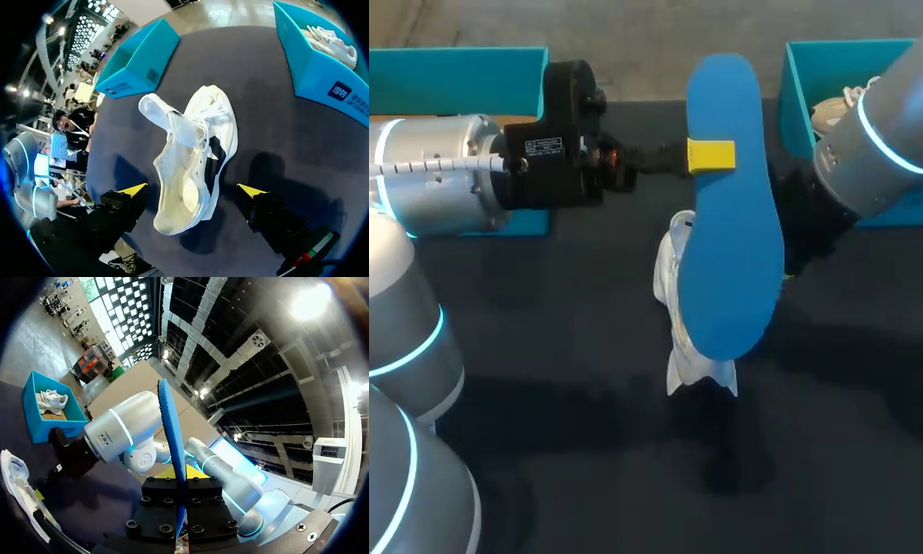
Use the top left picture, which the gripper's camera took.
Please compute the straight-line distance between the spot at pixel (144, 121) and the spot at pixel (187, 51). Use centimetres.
Around 29.7 centimetres, point to point.

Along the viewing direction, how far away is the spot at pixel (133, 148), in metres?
The spot at pixel (133, 148) sits about 0.373 metres away.

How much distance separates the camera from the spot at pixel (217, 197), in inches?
It's 8.9 inches away.

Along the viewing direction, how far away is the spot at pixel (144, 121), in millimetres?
The camera is 369 millimetres from the spot at pixel (144, 121).

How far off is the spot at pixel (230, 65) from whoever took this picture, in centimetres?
Roughly 27.1 centimetres from the viewpoint.

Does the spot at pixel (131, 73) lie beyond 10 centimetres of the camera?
yes

